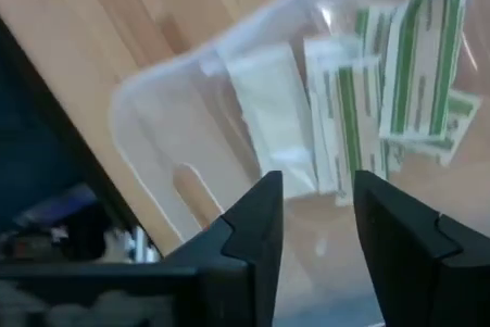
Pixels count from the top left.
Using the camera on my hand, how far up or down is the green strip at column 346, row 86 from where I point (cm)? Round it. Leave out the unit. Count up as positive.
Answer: 1
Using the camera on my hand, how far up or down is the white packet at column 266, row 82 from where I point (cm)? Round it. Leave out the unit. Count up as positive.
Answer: 1
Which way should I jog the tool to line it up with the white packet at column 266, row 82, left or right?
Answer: left
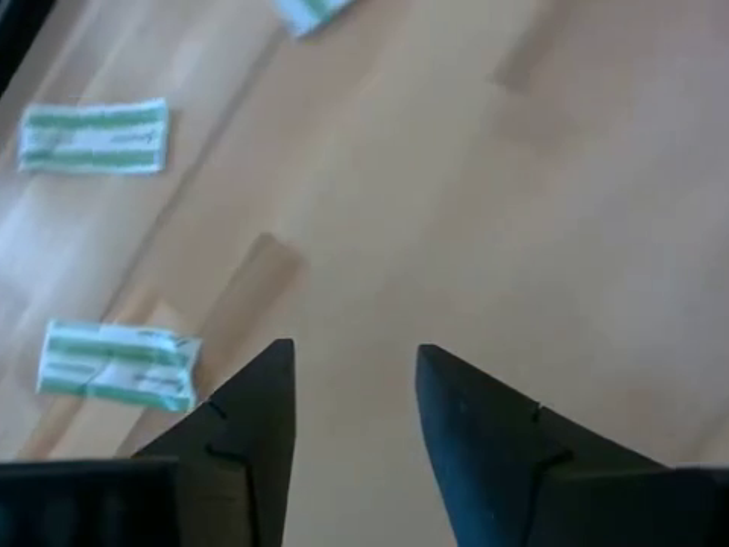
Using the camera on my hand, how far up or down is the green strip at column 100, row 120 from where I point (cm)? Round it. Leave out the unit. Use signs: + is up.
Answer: 5
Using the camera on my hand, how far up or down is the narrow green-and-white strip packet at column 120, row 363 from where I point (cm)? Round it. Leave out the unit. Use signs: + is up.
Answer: -6
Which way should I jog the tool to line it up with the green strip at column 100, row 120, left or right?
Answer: left
